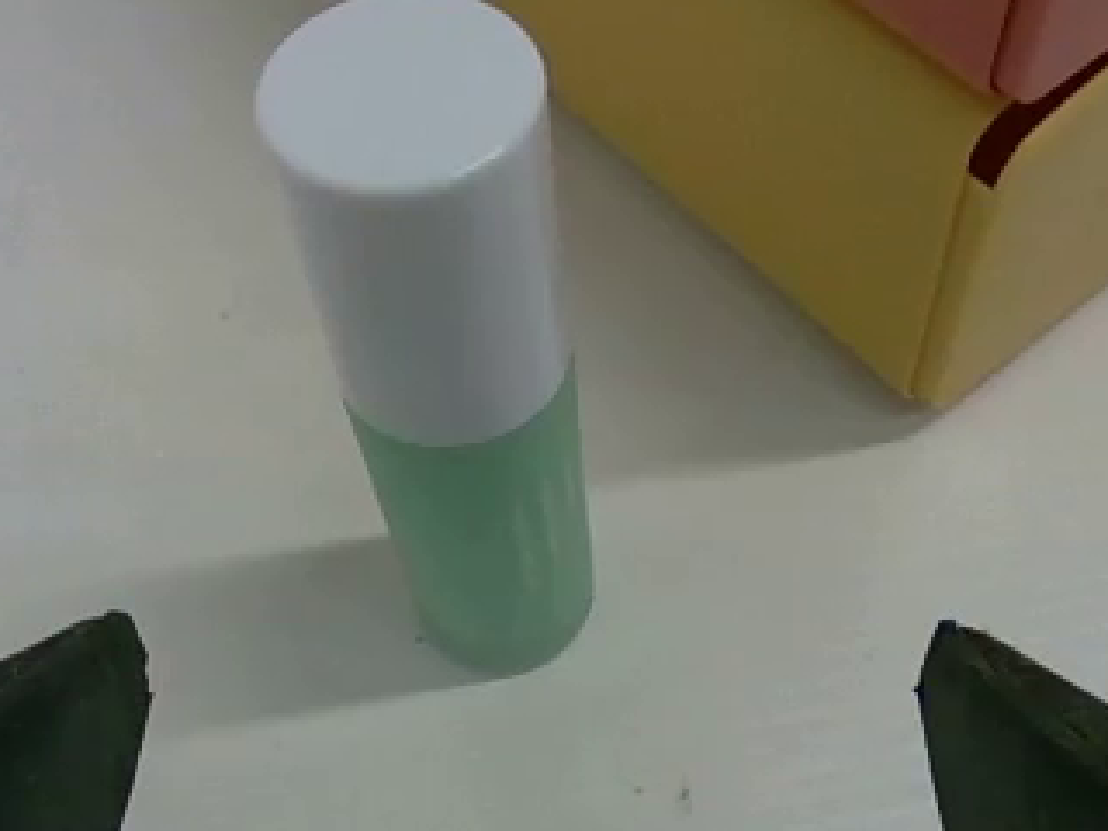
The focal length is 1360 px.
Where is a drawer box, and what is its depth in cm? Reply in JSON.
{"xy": [787, 105], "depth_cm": 22.2}
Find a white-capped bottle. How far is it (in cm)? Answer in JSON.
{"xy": [458, 347], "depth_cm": 15.1}
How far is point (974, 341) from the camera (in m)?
0.233
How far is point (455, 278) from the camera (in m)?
0.142
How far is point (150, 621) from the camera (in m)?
0.237
